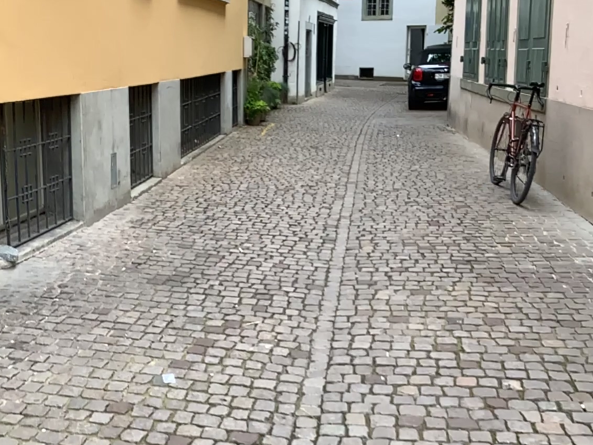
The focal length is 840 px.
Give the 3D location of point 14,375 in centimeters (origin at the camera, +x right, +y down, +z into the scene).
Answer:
(-122, 67, 357)

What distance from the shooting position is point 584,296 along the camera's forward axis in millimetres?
4934

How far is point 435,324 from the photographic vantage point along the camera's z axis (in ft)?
14.5

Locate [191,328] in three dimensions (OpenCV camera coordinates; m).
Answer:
(-0.54, 0.55, 4.32)

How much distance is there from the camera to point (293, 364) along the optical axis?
3.91m

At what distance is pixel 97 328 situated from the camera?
423 centimetres

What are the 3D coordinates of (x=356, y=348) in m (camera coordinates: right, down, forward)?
(0.29, 0.61, 4.11)

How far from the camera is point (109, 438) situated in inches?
122

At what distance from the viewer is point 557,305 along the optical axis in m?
4.76

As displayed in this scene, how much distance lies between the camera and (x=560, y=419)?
336 cm

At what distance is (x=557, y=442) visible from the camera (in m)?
3.17

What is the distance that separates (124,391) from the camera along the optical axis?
3516mm
